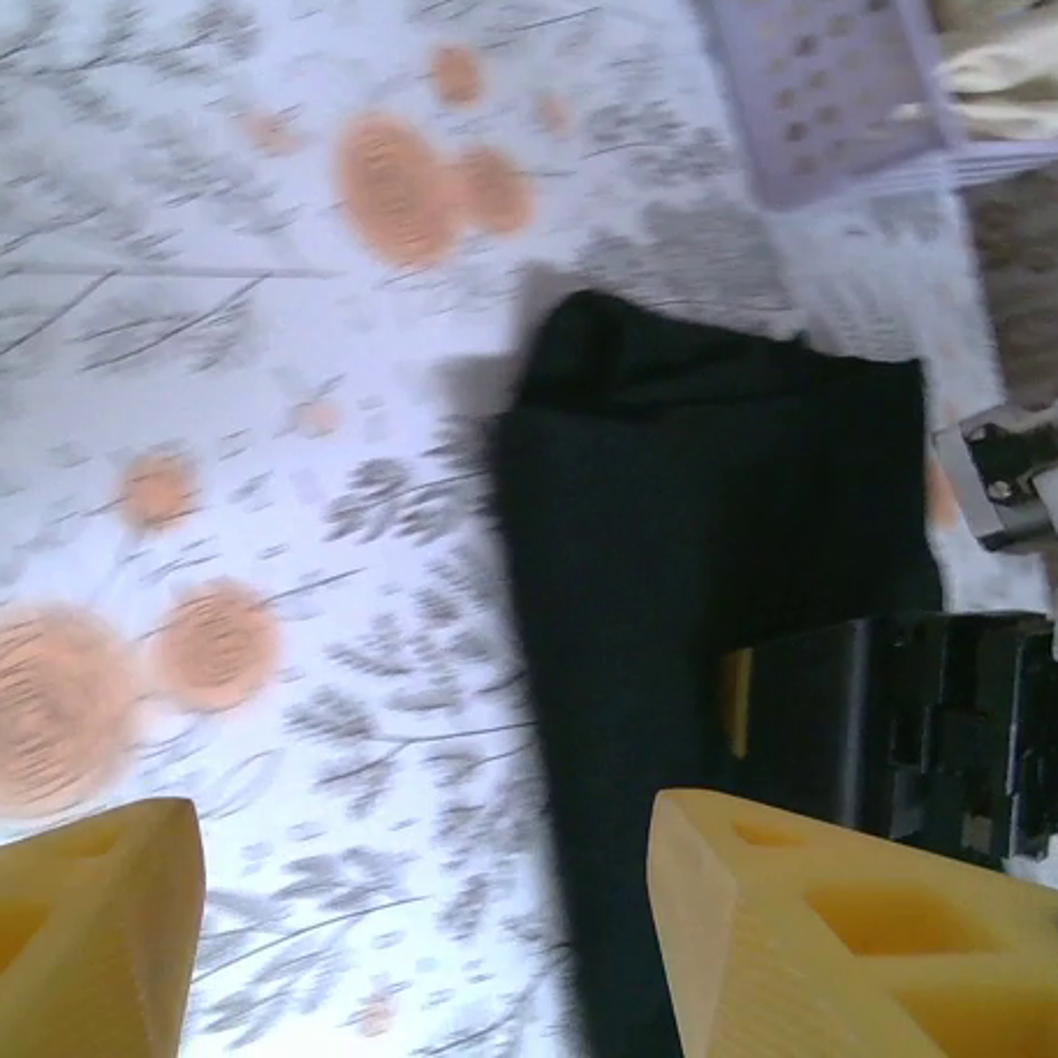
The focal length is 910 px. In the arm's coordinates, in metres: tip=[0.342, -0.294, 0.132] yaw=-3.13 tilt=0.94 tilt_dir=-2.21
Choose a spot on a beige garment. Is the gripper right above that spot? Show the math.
Beige garment: at (1033, 75)
Where the gripper would land: (61, 787)
Offset right in the picture ≈ 0.348 m
Offset up in the picture ≈ 0.275 m
Picture right, in the arm's axes = (cos(yaw), sin(yaw)) = (cos(-3.13), sin(-3.13)) = (-1.000, -0.012)
Picture up, in the arm's axes = (-sin(yaw), cos(yaw)) = (0.012, -1.000)
Move = offset right * picture right + offset up * picture up = 0.348 * (-1.000, -0.012) + 0.275 * (0.012, -1.000) = (-0.345, -0.279) m
Target = tip + move = (0.342, -0.294) + (-0.345, -0.279) = (-0.003, -0.573) m
Distance to move = sqrt((-0.345)^2 + (-0.279)^2) = 0.444 m
Lined up (within 0.02 m)? 0.444 >= 0.02, so no
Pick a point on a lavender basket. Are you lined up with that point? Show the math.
Lavender basket: at (827, 38)
Where the gripper would land: (61, 787)
Offset right in the picture ≈ 0.258 m
Offset up in the picture ≈ 0.275 m
Picture right, in the arm's axes = (cos(yaw), sin(yaw)) = (cos(-3.13), sin(-3.13)) = (-1.000, -0.012)
Picture up, in the arm's axes = (-sin(yaw), cos(yaw)) = (0.012, -1.000)
Move = offset right * picture right + offset up * picture up = 0.258 * (-1.000, -0.012) + 0.275 * (0.012, -1.000) = (-0.255, -0.278) m
Target = tip + move = (0.342, -0.294) + (-0.255, -0.278) = (0.087, -0.572) m
Distance to move = sqrt((-0.255)^2 + (-0.278)^2) = 0.377 m
Lined up (within 0.02 m)? 0.377 >= 0.02, so no
